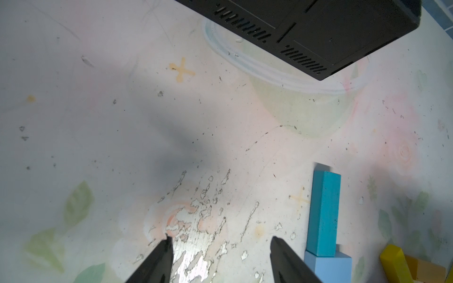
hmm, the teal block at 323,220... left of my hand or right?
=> It's right for the teal block at 323,220.
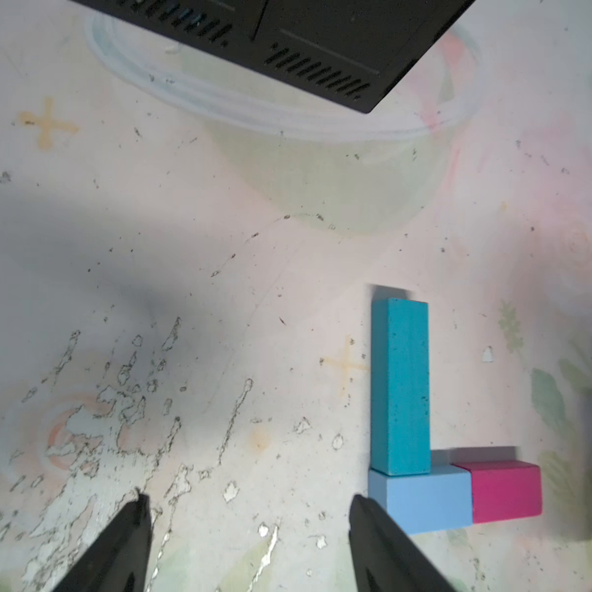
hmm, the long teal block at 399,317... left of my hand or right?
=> It's right for the long teal block at 399,317.
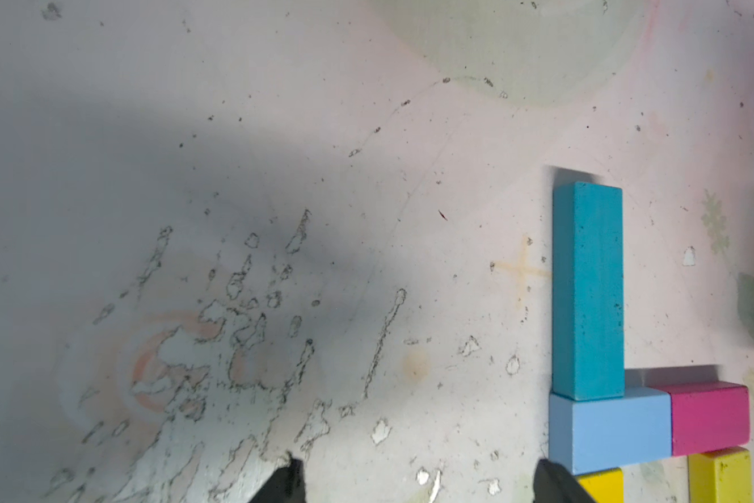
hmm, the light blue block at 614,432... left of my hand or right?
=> It's right for the light blue block at 614,432.
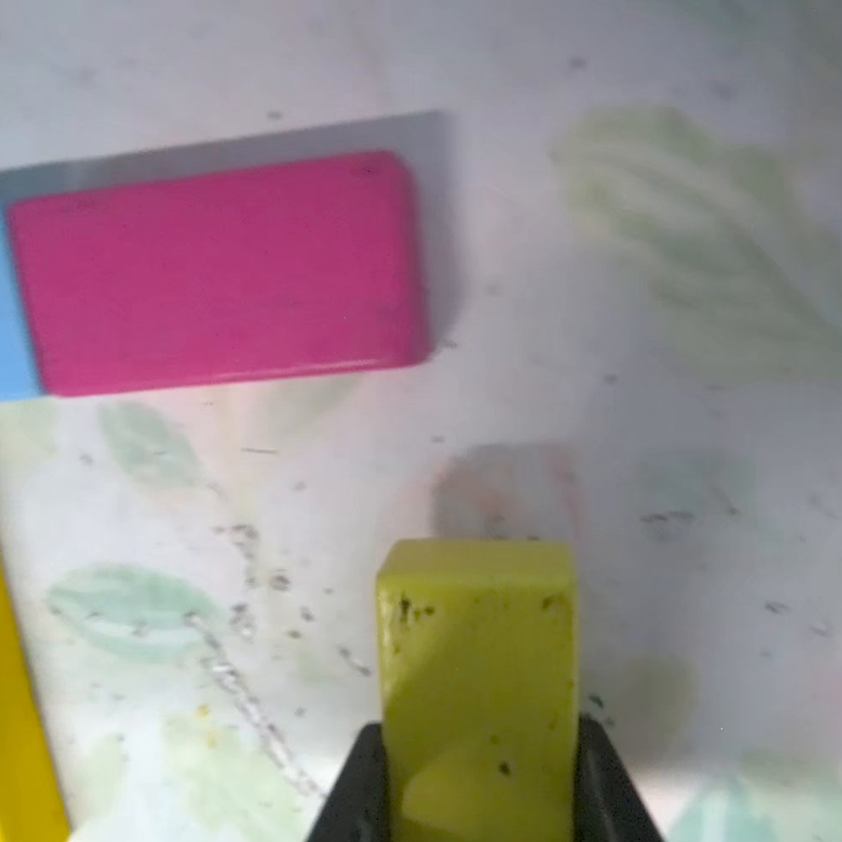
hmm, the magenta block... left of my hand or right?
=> It's left for the magenta block.
